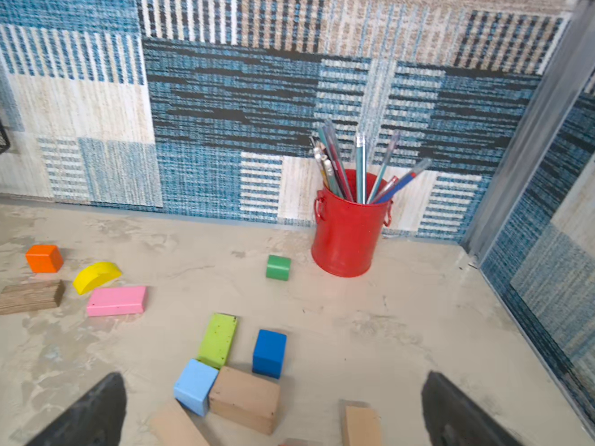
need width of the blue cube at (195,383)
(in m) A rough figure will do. 0.03 m
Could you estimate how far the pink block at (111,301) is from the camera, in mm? 350 mm
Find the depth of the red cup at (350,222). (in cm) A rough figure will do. 39 cm
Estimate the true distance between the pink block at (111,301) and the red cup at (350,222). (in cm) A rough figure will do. 30 cm
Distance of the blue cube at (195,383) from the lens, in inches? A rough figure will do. 11 in
